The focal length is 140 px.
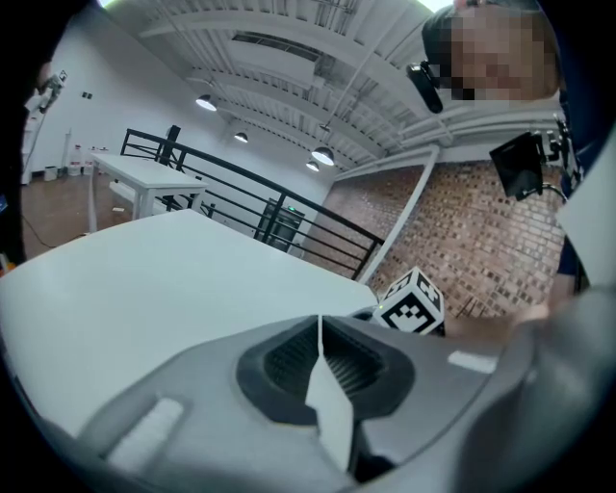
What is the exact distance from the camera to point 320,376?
0.177 m

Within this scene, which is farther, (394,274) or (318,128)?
(318,128)

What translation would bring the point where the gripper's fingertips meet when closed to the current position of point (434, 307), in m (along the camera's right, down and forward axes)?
(0.137, 0.022, 0.022)

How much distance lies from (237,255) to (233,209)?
4.941 m

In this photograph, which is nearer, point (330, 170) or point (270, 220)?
point (270, 220)

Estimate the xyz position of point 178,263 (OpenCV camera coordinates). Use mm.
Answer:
(-264, 39, 229)

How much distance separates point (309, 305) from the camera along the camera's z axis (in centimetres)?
33.5

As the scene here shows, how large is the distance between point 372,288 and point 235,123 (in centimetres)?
586.8

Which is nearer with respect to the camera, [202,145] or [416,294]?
[416,294]

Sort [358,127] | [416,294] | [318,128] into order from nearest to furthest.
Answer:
[416,294]
[358,127]
[318,128]

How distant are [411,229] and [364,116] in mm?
2100

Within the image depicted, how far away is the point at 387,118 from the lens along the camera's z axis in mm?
1635

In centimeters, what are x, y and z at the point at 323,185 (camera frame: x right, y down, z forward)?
(42.5, -198.6, 469.8)

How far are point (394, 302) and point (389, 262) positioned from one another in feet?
5.733

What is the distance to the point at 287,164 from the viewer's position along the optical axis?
4319 mm

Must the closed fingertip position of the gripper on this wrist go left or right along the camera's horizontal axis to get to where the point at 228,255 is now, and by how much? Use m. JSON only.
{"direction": "left", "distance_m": 0.223}

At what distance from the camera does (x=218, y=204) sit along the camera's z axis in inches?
168.67

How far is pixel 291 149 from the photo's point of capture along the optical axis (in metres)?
4.161

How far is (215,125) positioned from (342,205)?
483.5 centimetres

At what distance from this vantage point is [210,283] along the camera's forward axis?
0.785 ft

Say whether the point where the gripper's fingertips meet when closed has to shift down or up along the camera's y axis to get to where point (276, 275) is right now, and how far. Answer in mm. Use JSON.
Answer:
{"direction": "down", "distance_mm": 33}

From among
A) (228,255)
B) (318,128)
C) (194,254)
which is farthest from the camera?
(318,128)

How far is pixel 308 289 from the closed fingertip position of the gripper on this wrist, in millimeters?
299

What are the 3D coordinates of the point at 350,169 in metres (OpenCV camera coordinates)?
(1.136, -2.135, 3.841)

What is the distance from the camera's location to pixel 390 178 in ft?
7.427

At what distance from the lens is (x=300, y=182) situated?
456.5 cm

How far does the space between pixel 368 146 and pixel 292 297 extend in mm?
3330
